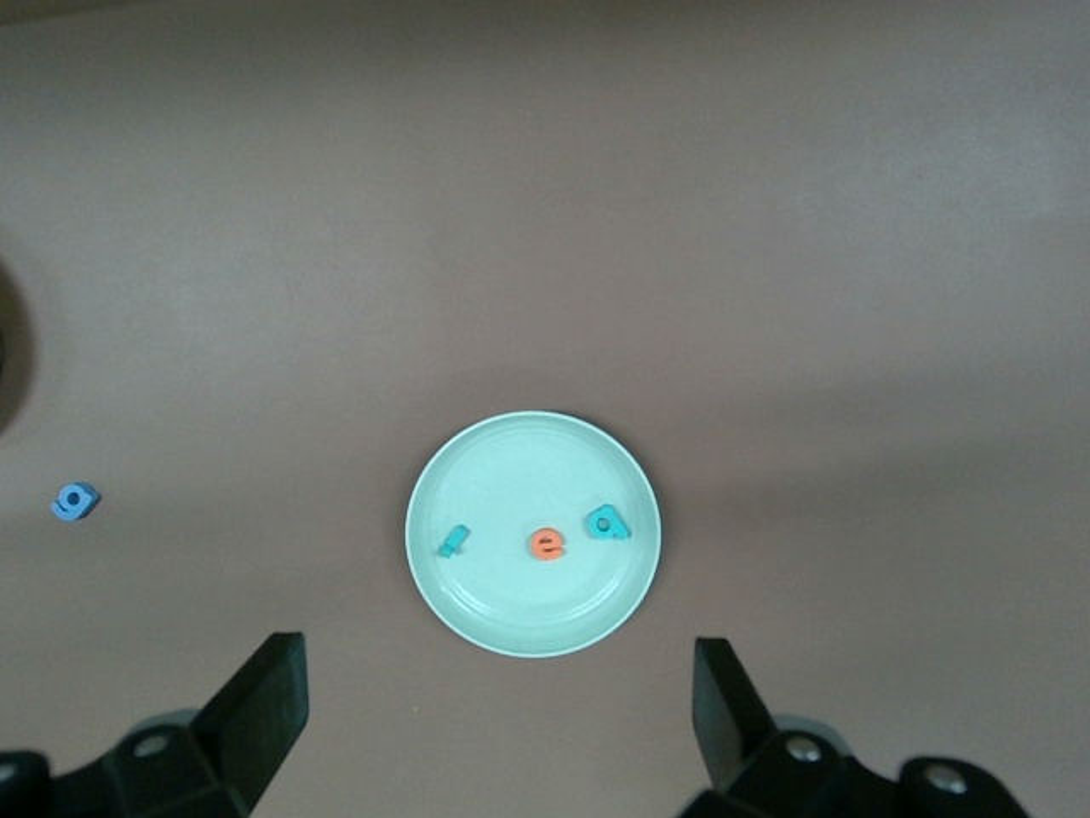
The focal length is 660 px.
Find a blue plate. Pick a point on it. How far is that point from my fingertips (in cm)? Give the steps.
Where the fingertips would meet: at (505, 651), depth ≈ 16.4 cm
Blue plate: at (516, 476), depth ≈ 52.5 cm
Ahead = object depth - fingertip depth = 52.5 - 16.4 = 36.1 cm
Right of the fingertips ≈ -1.5 cm
Down from the fingertips ≈ -0.8 cm
Straight-line distance = √(ahead² + right² + down²) = √(36.1² + (-1.5)² + (-0.8)²) = 36.1 cm
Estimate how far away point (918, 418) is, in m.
0.517
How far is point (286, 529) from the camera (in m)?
0.540
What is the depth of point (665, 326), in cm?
51.2
